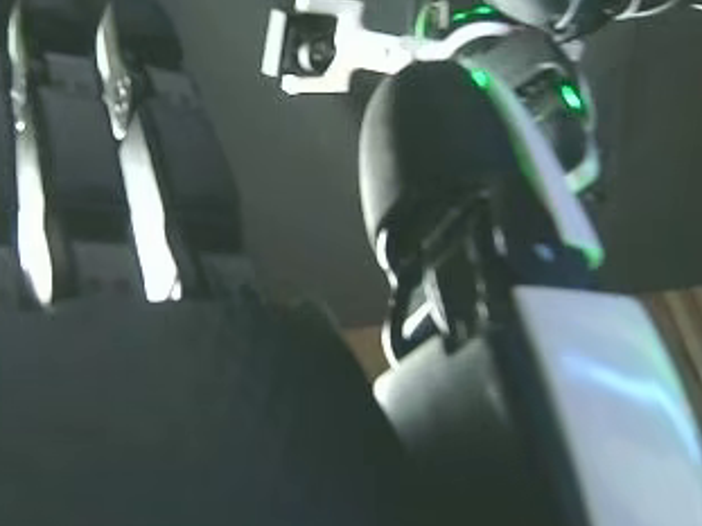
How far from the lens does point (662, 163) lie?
1112mm

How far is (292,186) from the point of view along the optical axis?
973mm

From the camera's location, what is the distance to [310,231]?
1.020 m

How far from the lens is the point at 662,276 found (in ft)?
4.156

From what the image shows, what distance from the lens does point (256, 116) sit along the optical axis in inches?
35.95

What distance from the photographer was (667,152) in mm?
1099

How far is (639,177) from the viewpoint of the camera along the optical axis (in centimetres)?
112.4

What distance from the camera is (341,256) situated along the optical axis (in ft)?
3.445

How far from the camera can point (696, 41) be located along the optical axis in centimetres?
98.5
